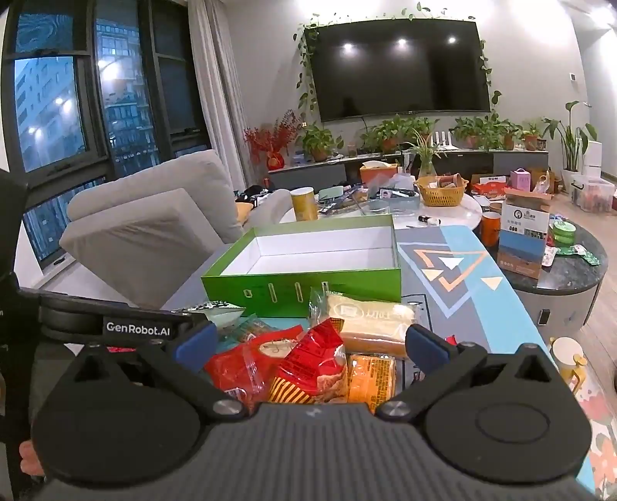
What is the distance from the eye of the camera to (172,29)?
62.35 inches

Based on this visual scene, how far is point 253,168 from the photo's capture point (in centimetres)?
247.3

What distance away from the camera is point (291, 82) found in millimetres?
2192

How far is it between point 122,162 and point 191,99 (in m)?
0.972

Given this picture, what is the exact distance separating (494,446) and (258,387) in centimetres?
21.6

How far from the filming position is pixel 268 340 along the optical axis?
0.301 m

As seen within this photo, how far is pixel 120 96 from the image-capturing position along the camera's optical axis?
128.1cm

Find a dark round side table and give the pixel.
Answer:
[567,270]

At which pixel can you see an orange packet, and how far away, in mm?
[372,378], 226 mm

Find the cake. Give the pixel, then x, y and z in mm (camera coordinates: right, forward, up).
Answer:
(374, 320), at (66, 292, -67)

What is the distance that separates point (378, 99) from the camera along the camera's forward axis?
83.30 inches

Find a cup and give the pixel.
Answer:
(567, 355)

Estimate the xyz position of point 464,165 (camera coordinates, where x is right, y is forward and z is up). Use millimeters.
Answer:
(1295, 2085, 768)

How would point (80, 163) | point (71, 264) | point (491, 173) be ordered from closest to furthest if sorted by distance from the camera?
point (71, 264) → point (80, 163) → point (491, 173)

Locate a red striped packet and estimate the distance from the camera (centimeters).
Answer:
(312, 370), 17.7 centimeters

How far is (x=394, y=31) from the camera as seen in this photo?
1.793m

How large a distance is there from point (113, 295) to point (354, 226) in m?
1.242

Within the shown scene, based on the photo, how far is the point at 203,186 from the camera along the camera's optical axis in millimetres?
643

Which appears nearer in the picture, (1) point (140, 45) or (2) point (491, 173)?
(1) point (140, 45)

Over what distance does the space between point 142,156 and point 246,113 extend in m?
1.165

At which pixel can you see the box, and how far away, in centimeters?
[309, 287], 35.1 centimeters

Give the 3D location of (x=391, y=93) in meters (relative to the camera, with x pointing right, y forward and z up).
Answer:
(0.680, 2.070, 1.380)
